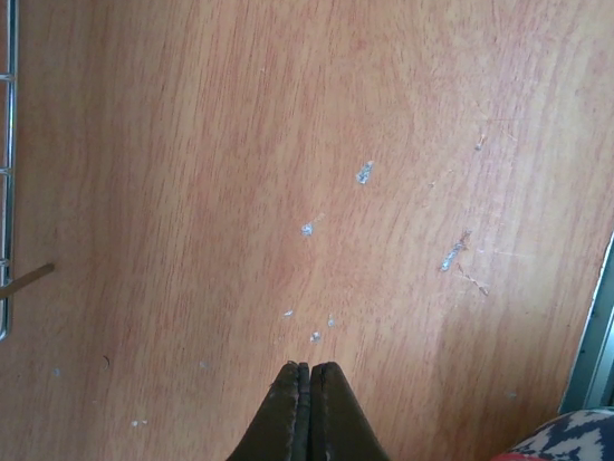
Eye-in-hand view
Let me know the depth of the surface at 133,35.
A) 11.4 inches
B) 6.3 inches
B) 6.3 inches
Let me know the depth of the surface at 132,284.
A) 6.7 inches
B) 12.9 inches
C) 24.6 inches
A) 6.7 inches
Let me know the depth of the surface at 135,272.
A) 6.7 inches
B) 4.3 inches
A) 6.7 inches
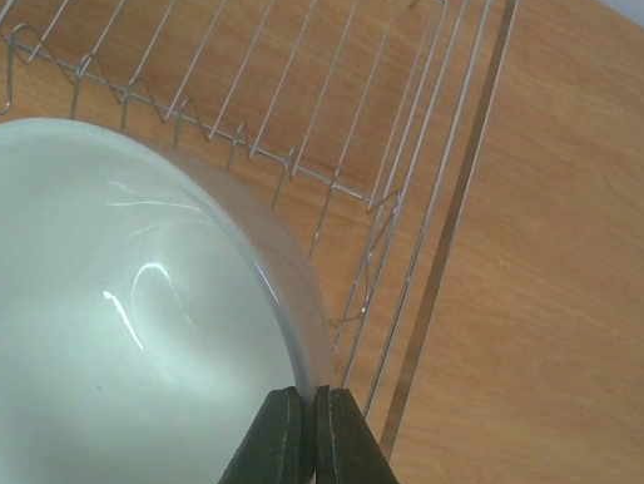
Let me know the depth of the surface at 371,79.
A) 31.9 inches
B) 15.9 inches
B) 15.9 inches
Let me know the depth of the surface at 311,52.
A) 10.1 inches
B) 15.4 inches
B) 15.4 inches
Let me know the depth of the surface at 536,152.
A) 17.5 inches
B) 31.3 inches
A) 17.5 inches
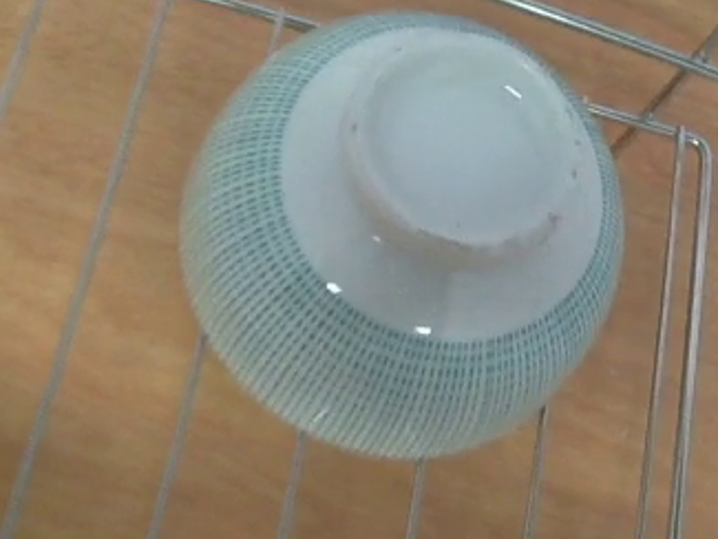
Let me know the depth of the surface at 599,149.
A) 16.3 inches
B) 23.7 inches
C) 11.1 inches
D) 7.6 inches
D) 7.6 inches
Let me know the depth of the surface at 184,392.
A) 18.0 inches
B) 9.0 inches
B) 9.0 inches
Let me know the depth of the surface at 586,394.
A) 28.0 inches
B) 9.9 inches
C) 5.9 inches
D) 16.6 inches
B) 9.9 inches
